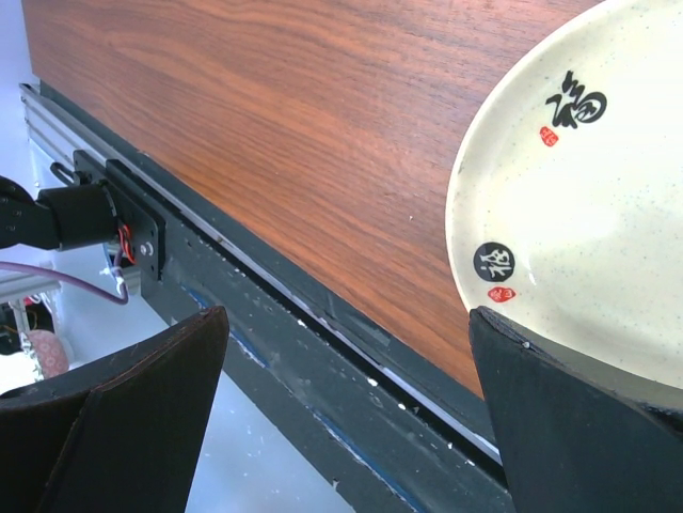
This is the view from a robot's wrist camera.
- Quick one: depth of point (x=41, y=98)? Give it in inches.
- 21.6 in.
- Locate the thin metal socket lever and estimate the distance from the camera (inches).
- I don't see any thin metal socket lever in this image.
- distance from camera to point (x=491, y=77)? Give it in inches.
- The depth is 6.7 in.
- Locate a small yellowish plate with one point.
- (x=576, y=213)
